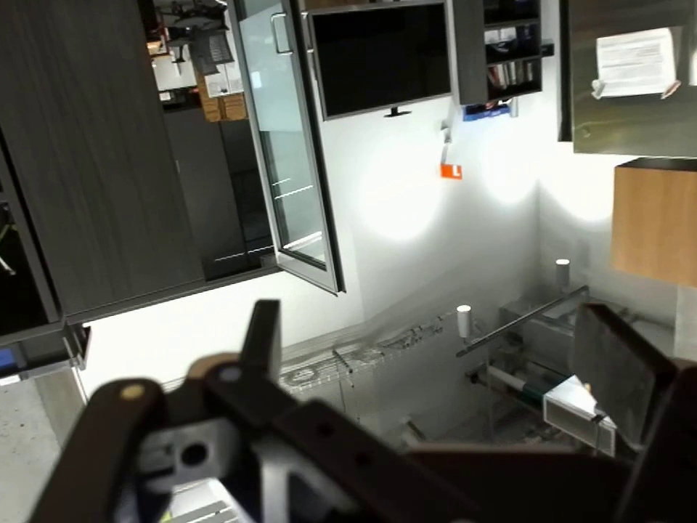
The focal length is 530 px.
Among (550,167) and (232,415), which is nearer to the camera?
(232,415)

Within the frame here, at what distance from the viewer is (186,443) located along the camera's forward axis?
0.109 m

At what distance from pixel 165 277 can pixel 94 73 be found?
540 mm

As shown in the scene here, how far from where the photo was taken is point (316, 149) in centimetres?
339.7

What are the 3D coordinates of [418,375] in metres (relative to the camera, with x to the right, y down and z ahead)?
(0.564, 0.926, 4.328)

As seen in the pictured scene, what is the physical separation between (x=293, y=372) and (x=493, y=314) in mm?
1728

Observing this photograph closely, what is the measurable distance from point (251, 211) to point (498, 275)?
2.179 metres

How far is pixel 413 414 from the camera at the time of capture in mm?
4387

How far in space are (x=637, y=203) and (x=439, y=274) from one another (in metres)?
1.790

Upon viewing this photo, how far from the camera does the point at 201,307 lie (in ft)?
12.076

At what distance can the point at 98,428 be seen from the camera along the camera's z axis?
0.307 ft

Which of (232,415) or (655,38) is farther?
(655,38)

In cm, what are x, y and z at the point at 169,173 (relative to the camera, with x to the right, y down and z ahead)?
(-47.4, -23.2, 139.7)

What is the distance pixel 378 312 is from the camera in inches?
160.92

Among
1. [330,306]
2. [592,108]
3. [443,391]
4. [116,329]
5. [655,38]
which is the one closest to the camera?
[655,38]

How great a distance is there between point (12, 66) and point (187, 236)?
56.0 cm

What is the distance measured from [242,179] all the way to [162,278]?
3.324m

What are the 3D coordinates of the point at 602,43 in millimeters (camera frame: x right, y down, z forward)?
(1110, -957, 2372)

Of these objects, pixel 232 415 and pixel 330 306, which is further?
pixel 330 306

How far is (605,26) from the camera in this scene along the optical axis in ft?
7.670

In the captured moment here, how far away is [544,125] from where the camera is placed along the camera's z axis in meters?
4.080

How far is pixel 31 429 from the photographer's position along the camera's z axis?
1713mm

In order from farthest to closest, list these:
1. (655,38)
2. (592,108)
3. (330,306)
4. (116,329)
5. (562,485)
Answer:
(330,306)
(116,329)
(592,108)
(655,38)
(562,485)
